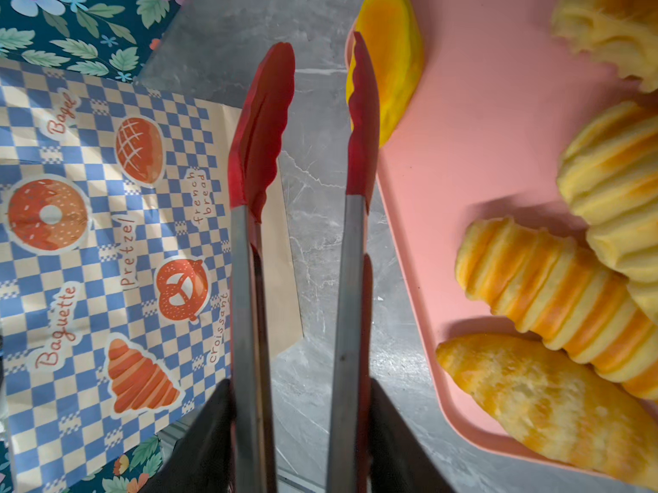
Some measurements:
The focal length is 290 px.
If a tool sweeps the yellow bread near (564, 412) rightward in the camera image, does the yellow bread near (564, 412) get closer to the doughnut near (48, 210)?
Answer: no
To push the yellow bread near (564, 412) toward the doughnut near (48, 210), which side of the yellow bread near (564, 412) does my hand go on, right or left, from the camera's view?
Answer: right
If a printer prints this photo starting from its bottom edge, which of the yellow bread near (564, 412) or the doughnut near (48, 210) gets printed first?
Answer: the yellow bread
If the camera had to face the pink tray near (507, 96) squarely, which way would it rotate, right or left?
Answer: right
